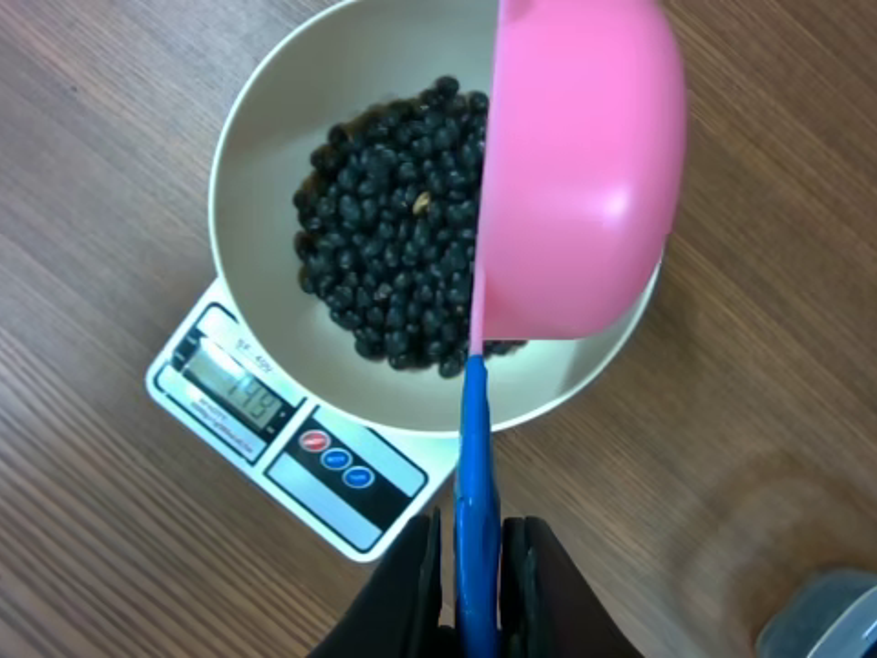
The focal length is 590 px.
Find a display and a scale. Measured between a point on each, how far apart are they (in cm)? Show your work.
Display: at (223, 377), depth ≈ 30.0 cm
Scale: at (353, 476), depth ≈ 29.8 cm
Gap across the image ≈ 8.3 cm
Depth gap = 30.0 - 29.8 = 0.2 cm
Total distance = √(gap across the image² + depth gap²) = √(8.3² + 0.2²) = 8.3 cm
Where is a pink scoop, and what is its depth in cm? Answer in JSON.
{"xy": [585, 130], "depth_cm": 10.0}
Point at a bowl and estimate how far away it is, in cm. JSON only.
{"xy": [369, 52], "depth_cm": 24.1}
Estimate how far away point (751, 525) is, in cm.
32.3
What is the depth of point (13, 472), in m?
0.316
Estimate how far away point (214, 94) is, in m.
0.318
